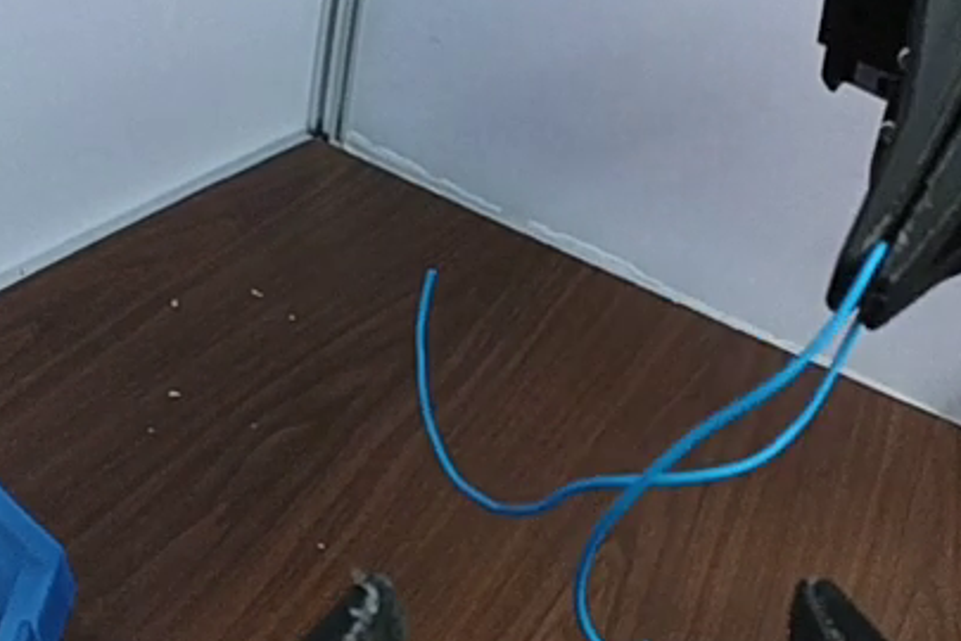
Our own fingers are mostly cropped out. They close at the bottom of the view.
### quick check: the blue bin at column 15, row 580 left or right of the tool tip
left

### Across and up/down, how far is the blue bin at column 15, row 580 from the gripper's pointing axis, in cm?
left 24 centimetres; down 16 centimetres

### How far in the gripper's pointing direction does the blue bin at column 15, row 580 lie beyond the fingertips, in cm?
10 centimetres

